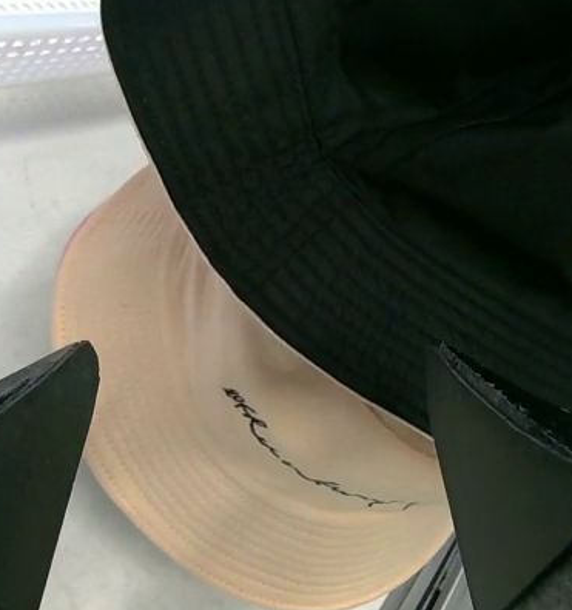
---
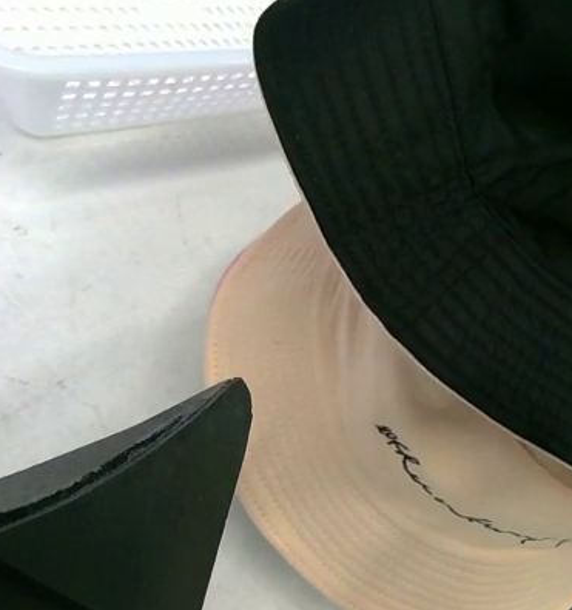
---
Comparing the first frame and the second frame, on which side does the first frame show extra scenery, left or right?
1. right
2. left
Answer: 1. right
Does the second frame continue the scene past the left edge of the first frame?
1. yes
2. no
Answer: 1. yes
